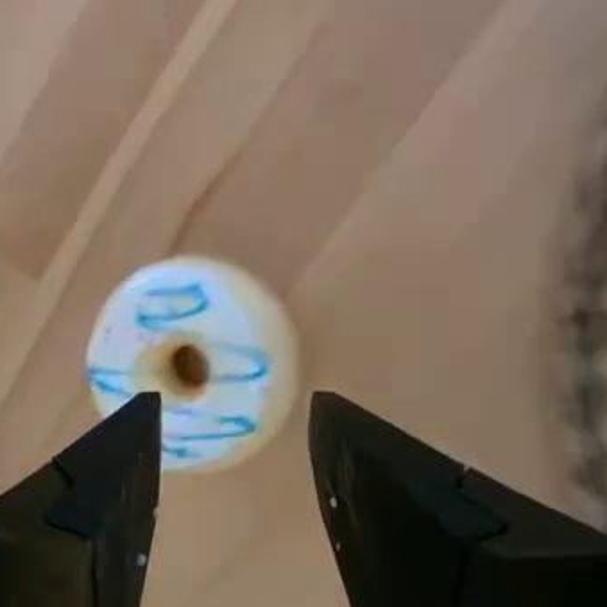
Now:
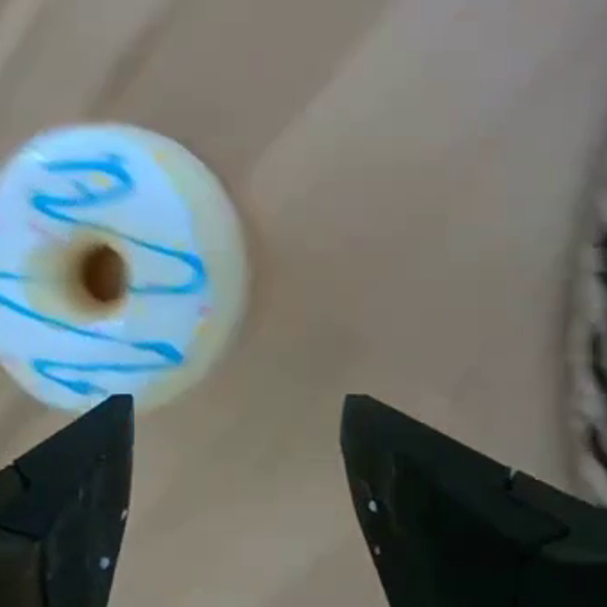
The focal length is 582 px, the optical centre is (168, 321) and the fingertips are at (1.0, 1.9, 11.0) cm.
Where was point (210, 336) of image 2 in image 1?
[273, 410]
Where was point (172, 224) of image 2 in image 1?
[239, 330]
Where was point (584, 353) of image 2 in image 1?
[568, 406]
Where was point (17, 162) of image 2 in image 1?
[125, 289]
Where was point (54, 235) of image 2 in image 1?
[154, 342]
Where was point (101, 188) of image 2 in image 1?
[186, 308]
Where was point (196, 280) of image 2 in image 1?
[259, 368]
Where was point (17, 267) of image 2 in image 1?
[127, 367]
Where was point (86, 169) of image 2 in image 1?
[177, 294]
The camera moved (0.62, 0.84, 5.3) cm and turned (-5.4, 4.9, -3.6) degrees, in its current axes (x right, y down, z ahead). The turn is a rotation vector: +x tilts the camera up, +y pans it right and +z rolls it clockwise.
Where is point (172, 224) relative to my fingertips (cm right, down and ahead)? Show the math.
Same point in image 1: (239, 330)
Lens distortion: small
Without the rotation = (239, 330) rotated by (5.4, -4.9, 3.6) degrees = (190, 278)
Shift in y = 278 − 224 = 54 px
Pixels from centre = 278 − 321 = -43 px
Depth = (focal length × move down − pixels from centre × move ahead) ÷ shift = (582 × 0.84 − (-43) × 5.3) ÷ 54 = (488.88 − (-227.9)) ÷ 54 = 716.78 ÷ 54 = 13.3 cm
Right of the camera = (x − centre x) × depth ÷ focal length = (172 − 168) × 13.3 ÷ 582 = 0.1 cm
Down from the camera = (y − centre y) × depth ÷ focal length = (224 − 321) × 13.3 ÷ 582 = -2.2 cm
From the fingertips = (right, down, depth) − fingertips = (0.1, -2.2, 13.3) − (1.0, 1.9, 11.0) = (-0.9, -4.1, 2.3) cm
If I closed now, would that point be between the fingertips? no
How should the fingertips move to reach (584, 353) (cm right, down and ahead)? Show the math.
Same point in image 1: (568, 406)
Lens distortion: small
Without the rotation = (568, 406) rotated by (5.4, -4.9, 3.6) degrees = (491, 369)
Shift in x = 491 − 584 = -93 px
Pixels from centre = 491 − 168 = 323 px
Depth = (focal length × move right − pixels from centre × move ahead) ÷ shift = (582 × 0.62 − 323 × 5.3) ÷ (-93) = (360.84 − 1711.9) ÷ (-93) = -1351.06 ÷ (-93) = 14.5 cm
Right of the camera = (x − centre x) × depth ÷ focal length = (584 − 168) × 14.5 ÷ 582 = 10.4 cm
Down from the camera = (y − centre y) × depth ÷ focal length = (353 − 321) × 14.5 ÷ 582 = 0.8 cm
From the fingertips = (right, down, depth) − fingertips = (10.4, 0.8, 14.5) − (1.0, 1.9, 11.0) = (9.4, -1.1, 3.5) cm
If I closed now, would that point be between the fingertips? no
